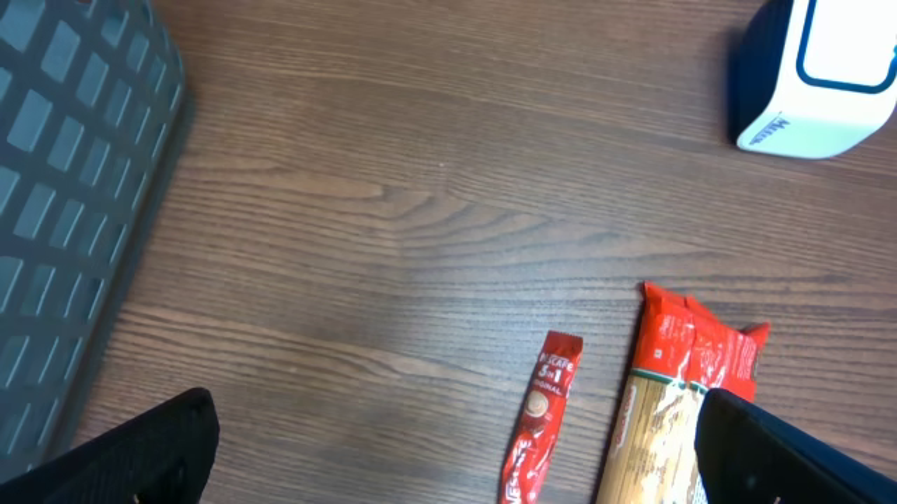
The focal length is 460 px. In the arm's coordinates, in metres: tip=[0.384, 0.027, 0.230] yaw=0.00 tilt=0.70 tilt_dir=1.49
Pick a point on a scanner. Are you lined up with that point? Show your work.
Scanner: pixel (822, 77)
Going straight down, the gripper lands at: (426, 381)
Offset right in the picture ≈ 0.273 m
Offset up in the picture ≈ 0.210 m
Picture right, in the arm's axes = (cos(yaw), sin(yaw)) = (cos(0.00), sin(0.00)) = (1.000, 0.000)
Picture up, in the arm's axes = (-sin(yaw), cos(yaw)) = (0.000, 1.000)
Move = offset right × picture right + offset up × picture up = 0.273 × (1.000, 0.000) + 0.210 × (0.000, 1.000) = (0.273, 0.210) m
Goal = tip + move = (0.384, 0.027) + (0.273, 0.210) = (0.657, 0.237) m
Length of the move = √(0.273² + 0.210²) = 0.344 m
Lined up (within 0.02 m)? 0.344 ≥ 0.02, so no
